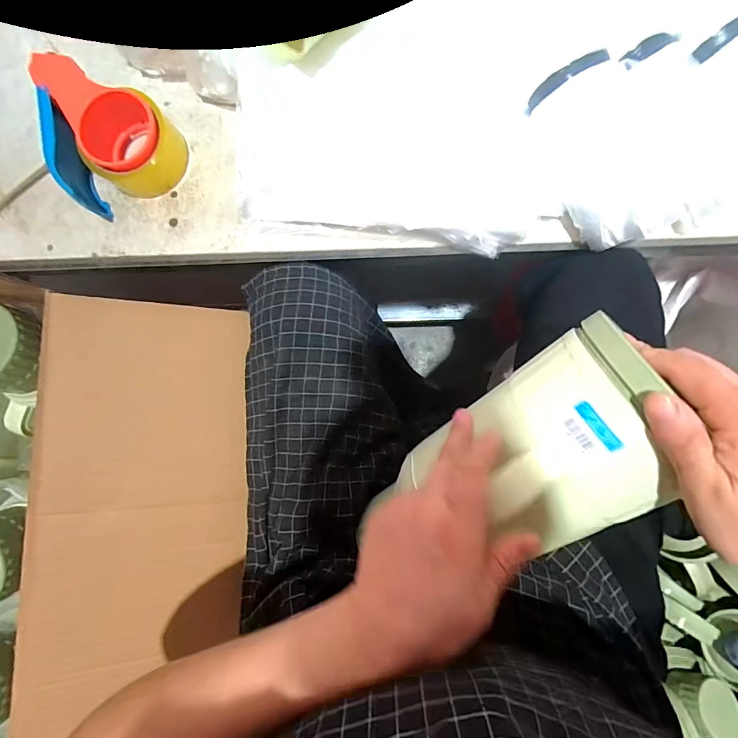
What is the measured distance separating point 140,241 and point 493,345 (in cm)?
79.1

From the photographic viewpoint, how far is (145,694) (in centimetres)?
27.2

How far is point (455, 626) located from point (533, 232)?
368 mm

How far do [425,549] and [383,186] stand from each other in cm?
34.5

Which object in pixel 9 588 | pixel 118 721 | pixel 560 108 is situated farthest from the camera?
pixel 9 588

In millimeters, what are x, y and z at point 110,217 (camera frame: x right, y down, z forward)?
(-288, -168, 459)

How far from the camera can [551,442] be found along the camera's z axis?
276 millimetres

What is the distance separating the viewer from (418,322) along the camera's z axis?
36.01 inches

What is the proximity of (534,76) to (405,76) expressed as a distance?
12.6cm

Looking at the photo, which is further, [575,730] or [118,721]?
[118,721]

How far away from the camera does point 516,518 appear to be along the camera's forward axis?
25.8 cm

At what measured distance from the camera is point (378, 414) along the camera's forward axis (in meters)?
0.435

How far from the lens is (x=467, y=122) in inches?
16.47

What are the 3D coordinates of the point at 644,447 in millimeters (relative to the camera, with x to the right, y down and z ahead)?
(166, 47, 248)

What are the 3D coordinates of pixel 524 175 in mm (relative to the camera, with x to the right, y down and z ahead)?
(158, -196, 418)

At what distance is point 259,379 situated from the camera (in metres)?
0.430

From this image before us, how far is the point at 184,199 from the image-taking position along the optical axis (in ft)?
1.500

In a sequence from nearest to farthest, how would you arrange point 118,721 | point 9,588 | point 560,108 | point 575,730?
point 575,730, point 118,721, point 560,108, point 9,588

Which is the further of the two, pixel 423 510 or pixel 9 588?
pixel 9 588

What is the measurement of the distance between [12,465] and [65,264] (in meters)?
0.270

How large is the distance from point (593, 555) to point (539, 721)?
0.673 feet

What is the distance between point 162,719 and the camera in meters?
0.254

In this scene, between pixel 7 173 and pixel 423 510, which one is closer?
pixel 423 510
